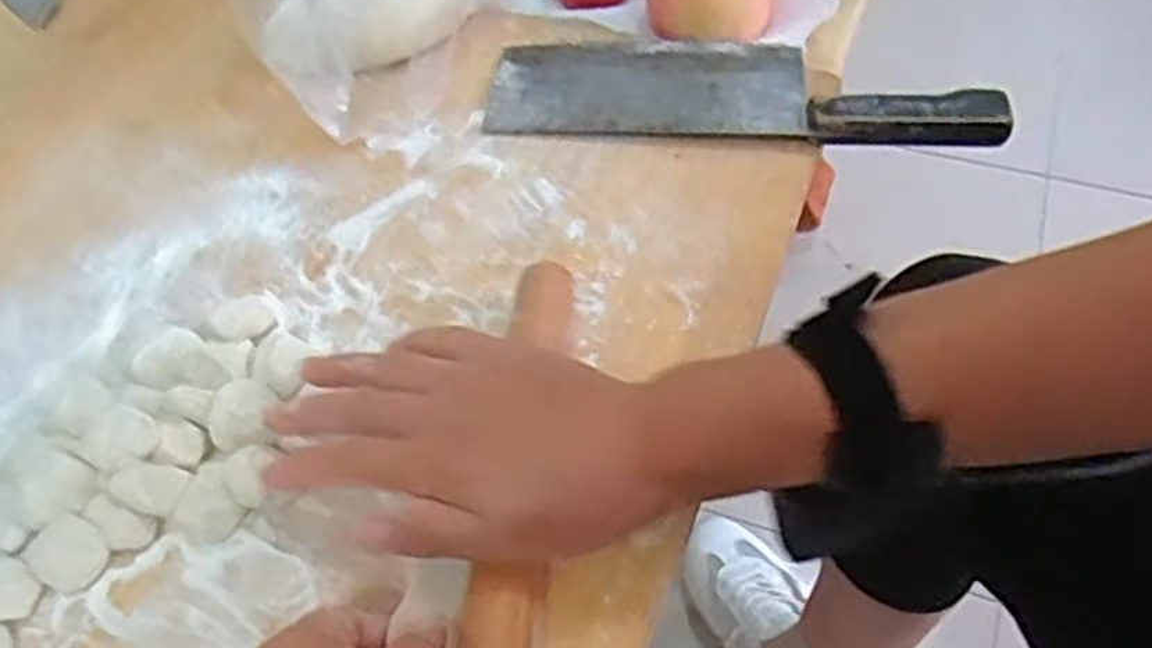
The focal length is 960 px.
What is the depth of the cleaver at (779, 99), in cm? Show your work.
Opposite edges: (490, 86), (1010, 103)
Physical size ≈ 29.1 cm
Size in pixels = √((1010 - 490)² + (103 - 86)²) = 520 px
Depth = focal length · physical size / size in pixels = 960 · 29.1 / 520 = 53.7 cm
